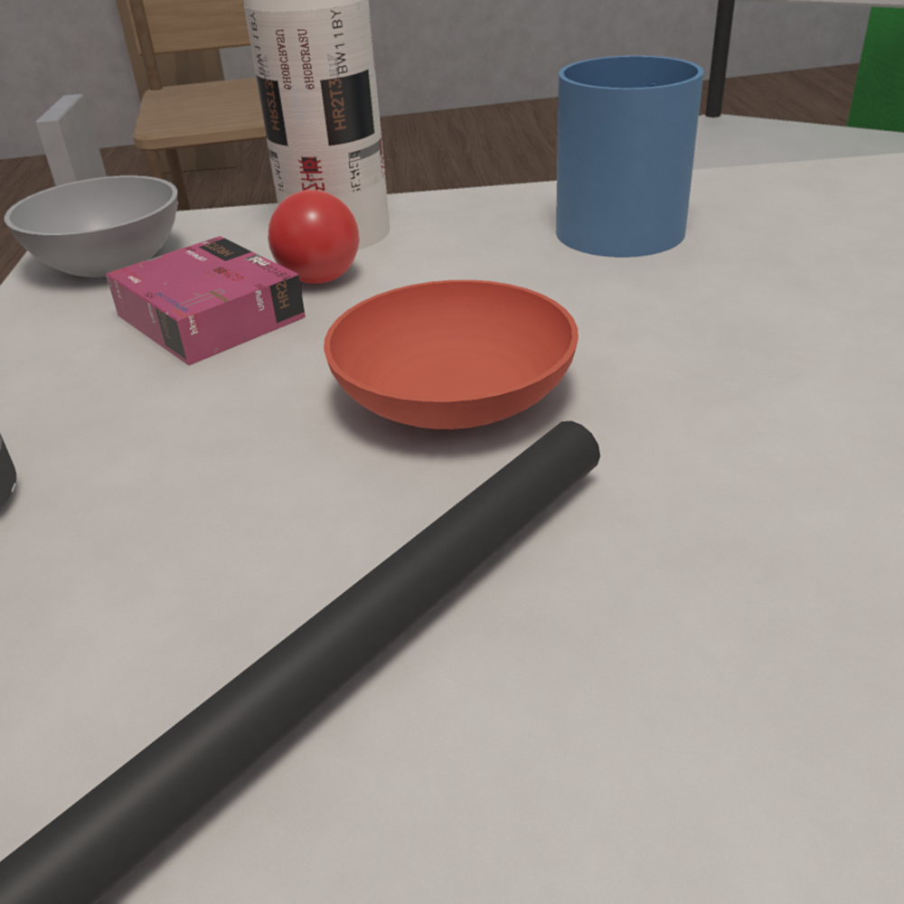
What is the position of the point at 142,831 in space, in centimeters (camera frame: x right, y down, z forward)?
(-8.3, 10.2, 23.6)

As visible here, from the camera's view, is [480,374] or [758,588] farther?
[480,374]

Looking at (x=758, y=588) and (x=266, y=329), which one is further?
(x=266, y=329)

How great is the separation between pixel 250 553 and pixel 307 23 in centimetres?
33.4

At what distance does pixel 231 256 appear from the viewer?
20.88 inches

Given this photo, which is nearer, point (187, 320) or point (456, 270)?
point (187, 320)

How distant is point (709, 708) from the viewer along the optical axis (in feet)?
0.924

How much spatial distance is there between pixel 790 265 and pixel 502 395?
27.0cm

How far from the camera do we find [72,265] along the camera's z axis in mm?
558

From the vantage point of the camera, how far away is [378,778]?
10.51 inches

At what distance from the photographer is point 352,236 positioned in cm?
53.6

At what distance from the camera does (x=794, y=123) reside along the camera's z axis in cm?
154.3

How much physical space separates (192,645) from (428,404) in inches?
5.41

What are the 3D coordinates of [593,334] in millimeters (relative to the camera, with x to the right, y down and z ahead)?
(78, -65, 487)

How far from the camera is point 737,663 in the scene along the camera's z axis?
11.65 inches

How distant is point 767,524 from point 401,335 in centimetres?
21.4

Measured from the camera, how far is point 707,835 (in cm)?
24.7

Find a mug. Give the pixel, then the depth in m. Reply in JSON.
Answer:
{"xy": [626, 154], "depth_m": 0.531}
